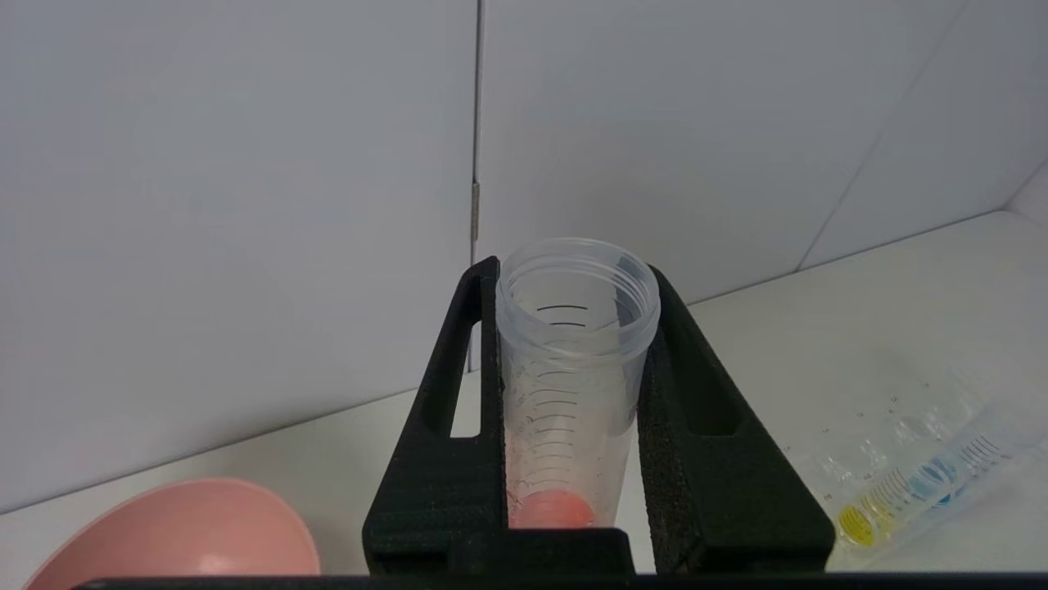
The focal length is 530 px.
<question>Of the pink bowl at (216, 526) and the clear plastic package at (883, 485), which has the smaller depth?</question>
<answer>It's the pink bowl.</answer>
